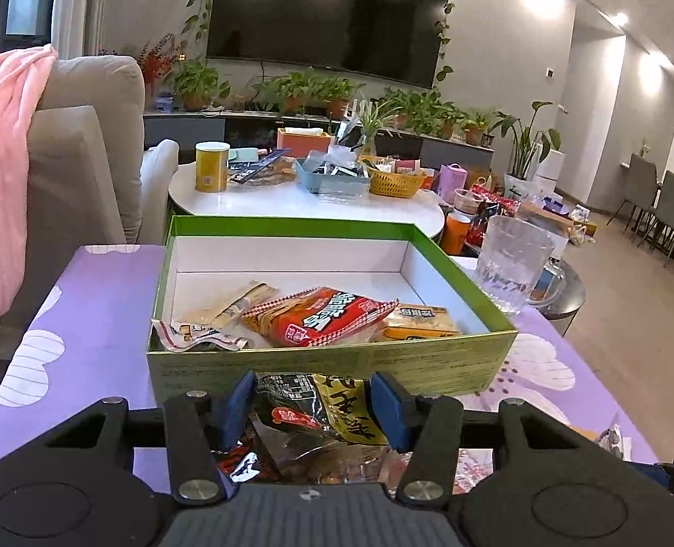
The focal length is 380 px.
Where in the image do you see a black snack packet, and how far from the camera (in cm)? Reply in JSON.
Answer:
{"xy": [310, 406], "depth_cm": 13.8}

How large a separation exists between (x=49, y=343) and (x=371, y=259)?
35.9cm

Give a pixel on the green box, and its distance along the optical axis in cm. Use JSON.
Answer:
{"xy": [330, 363], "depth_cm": 24.1}

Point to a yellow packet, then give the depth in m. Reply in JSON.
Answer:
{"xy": [420, 322], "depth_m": 0.330}

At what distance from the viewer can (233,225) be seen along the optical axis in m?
0.389

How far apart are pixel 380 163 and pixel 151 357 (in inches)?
40.99

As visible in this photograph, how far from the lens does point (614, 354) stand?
4.584ft

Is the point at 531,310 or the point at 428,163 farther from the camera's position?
the point at 428,163

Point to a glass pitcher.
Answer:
(512, 265)

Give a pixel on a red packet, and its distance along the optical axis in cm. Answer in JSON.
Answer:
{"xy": [320, 316], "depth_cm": 29.7}

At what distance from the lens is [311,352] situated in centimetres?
23.2

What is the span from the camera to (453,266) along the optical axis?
1.242 ft

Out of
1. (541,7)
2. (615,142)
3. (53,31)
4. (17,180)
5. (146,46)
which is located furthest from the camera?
(615,142)

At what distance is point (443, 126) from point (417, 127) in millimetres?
211

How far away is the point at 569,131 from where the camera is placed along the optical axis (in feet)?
11.077

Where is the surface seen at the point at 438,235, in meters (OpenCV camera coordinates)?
(0.254, -0.096, 0.932)

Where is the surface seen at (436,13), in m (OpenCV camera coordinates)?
(0.752, -1.890, 2.253)

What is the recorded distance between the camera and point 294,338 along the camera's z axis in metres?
0.282

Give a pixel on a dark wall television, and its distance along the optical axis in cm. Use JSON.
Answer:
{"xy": [328, 17], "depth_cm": 212.3}

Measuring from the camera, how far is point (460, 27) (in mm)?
2369

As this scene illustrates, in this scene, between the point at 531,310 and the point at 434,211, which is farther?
the point at 434,211

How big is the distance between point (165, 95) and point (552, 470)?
259.0 cm

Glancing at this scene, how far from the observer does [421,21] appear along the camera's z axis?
227.1cm
